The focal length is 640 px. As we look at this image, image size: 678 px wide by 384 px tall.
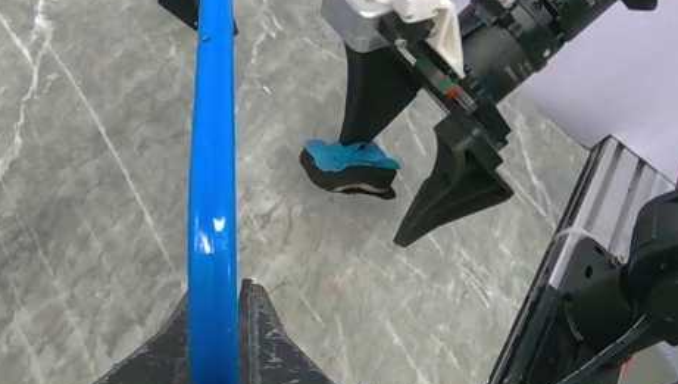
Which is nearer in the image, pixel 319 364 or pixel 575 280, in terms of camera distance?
pixel 319 364

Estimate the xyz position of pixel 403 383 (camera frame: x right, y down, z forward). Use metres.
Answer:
(0.044, 0.132, 0.441)

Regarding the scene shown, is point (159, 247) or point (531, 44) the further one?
point (159, 247)

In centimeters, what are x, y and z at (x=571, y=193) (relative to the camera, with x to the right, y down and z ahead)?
(23.0, 0.2, 66.7)

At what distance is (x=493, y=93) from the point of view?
0.381 metres

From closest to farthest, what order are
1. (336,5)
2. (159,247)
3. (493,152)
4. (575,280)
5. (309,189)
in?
(336,5)
(493,152)
(159,247)
(309,189)
(575,280)

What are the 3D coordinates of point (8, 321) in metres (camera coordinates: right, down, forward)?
(-0.188, 0.073, 0.338)

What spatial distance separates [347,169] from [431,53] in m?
0.138

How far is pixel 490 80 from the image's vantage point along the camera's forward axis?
1.233 feet

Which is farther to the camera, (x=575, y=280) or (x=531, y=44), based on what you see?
(x=575, y=280)

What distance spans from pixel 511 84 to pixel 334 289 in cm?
18.3

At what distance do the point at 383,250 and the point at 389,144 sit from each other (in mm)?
117

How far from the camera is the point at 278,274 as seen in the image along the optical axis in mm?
444

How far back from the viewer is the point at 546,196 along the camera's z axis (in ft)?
2.118

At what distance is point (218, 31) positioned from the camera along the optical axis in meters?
0.107

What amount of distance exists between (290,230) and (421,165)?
6.53 inches

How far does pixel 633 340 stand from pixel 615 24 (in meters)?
0.364

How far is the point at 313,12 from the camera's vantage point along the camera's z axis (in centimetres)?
64.6

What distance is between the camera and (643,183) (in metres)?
0.736

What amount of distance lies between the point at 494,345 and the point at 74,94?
36.9cm

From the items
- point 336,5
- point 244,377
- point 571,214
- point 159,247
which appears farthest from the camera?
point 571,214

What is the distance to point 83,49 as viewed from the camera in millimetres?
476

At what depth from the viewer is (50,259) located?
1.214 ft
